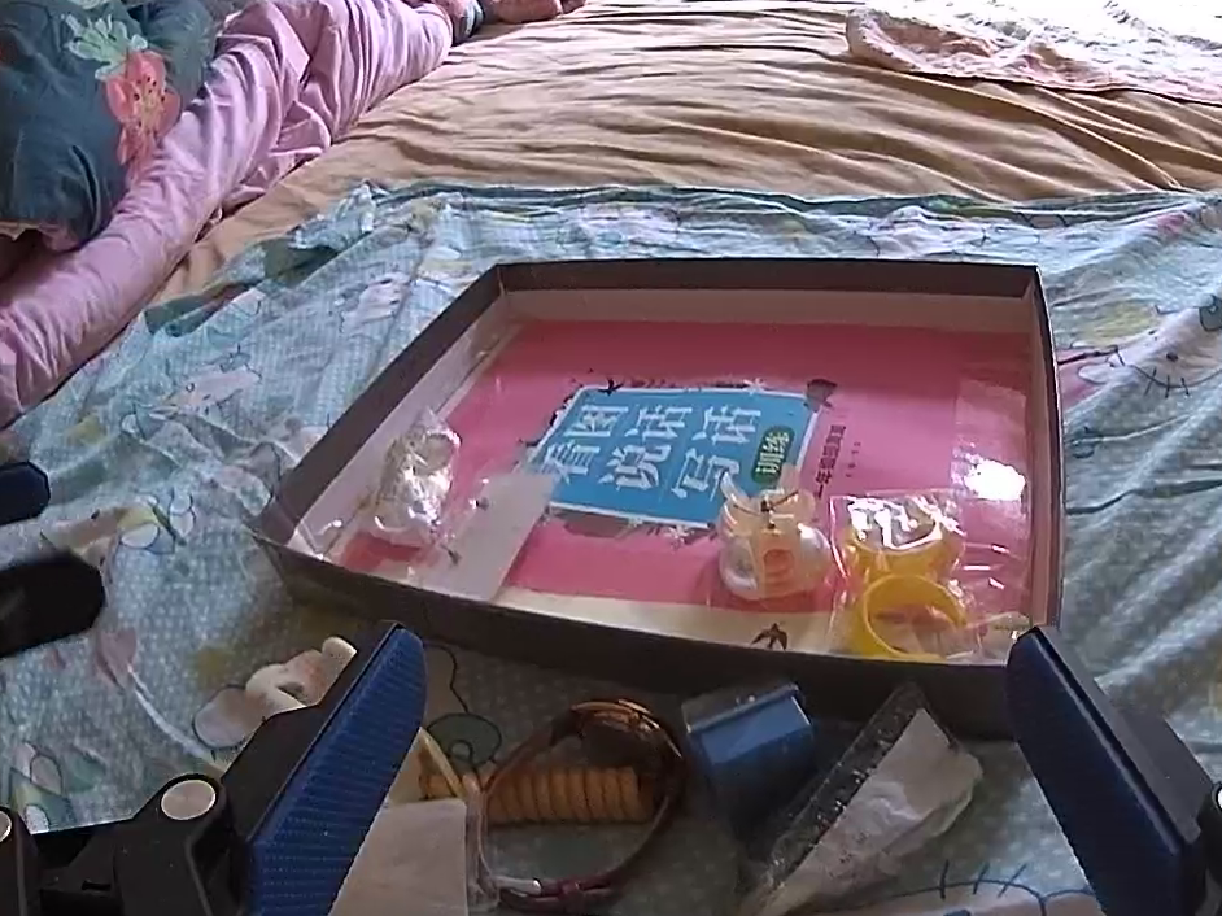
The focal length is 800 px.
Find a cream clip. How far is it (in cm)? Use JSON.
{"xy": [771, 548], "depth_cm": 26.5}
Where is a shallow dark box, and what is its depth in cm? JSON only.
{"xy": [1048, 478], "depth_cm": 26.7}
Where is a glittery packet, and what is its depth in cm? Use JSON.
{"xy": [859, 815], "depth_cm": 18.3}
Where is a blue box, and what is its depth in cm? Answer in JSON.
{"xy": [754, 737], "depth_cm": 19.6}
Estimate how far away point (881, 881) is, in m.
0.19
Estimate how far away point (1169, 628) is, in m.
0.23
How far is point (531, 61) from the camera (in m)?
1.11
